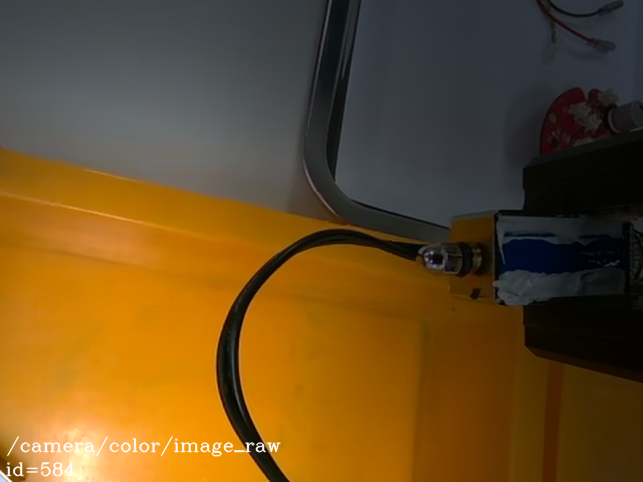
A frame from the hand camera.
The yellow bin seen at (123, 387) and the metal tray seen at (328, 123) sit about 15.1 cm from each other.
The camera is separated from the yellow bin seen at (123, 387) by 21.9 cm.
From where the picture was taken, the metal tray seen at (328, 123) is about 24.8 cm away.
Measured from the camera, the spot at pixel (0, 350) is 20.6 cm away.
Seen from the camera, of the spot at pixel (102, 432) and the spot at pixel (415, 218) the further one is the spot at pixel (415, 218).
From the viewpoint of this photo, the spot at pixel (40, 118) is 23.3 cm away.
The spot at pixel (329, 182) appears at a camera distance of 23.7 cm.
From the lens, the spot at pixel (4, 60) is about 23.3 cm away.
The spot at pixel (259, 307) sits 24.5 cm from the camera.
